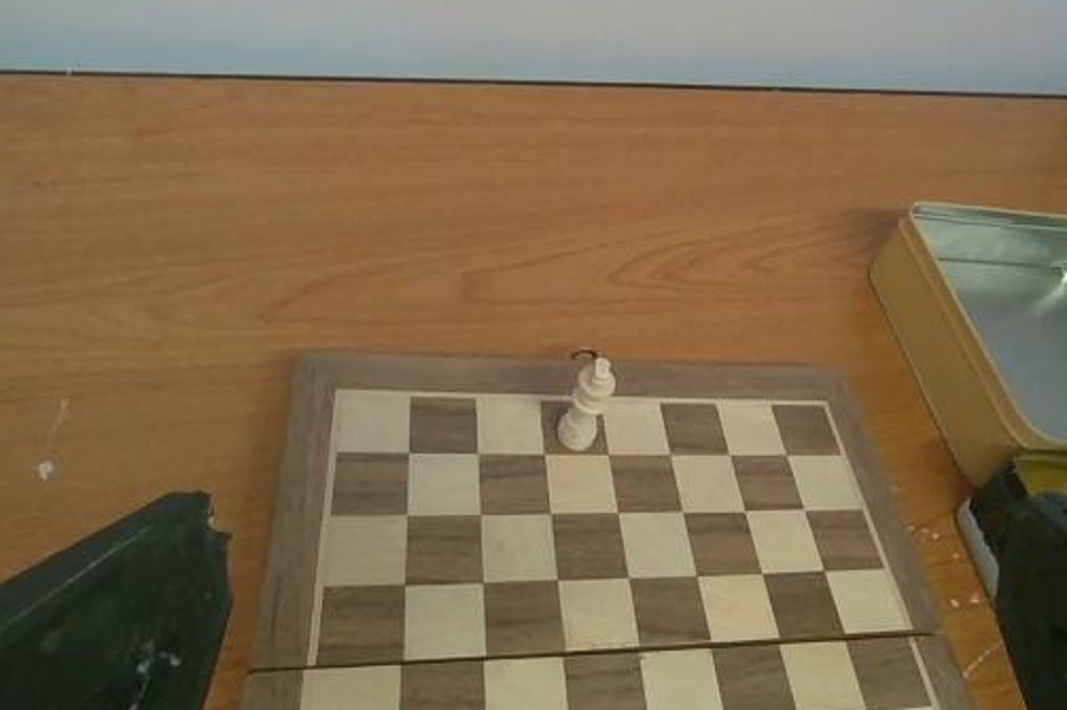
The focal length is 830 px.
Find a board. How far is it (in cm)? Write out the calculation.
Pixel: (701, 581)
Edges: (270, 554), (911, 554)
Apparent size = 911 − 270 = 641 px
Real size ≈ 28.3 cm
Distance from the camera = focal length × real size / apparent size = 830 × 28.3 / 641 = 36.6 cm
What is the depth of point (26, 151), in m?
0.471
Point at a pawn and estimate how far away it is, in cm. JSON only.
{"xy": [578, 429], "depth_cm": 37.8}
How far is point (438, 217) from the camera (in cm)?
50.9
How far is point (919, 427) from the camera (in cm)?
47.9
